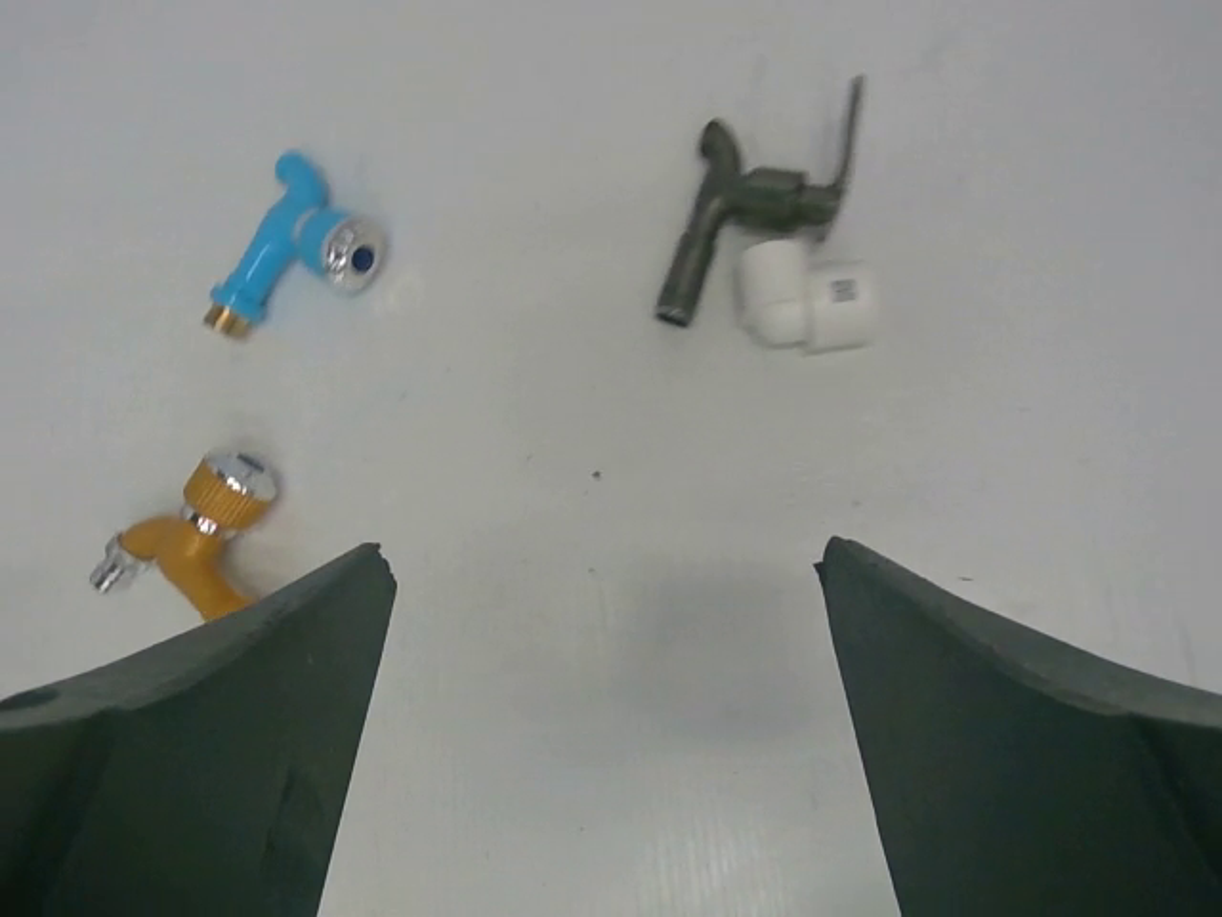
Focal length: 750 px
[request] Seen by the camera, which item is not farther right, the silver fitting at (121, 568) or the dark grey-brown faucet at (766, 199)?
A: the silver fitting
B: the dark grey-brown faucet
[reply] A
[request] Would nudging the silver fitting at (121, 568) rightward in the camera's view give it more room from the white elbow fitting at (821, 306)?
A: no
B: yes
[reply] A
[request] Rotate this image 180 degrees: would the white elbow fitting at (821, 306) then appear higher than the silver fitting at (121, 568)?
A: no
B: yes
[reply] A
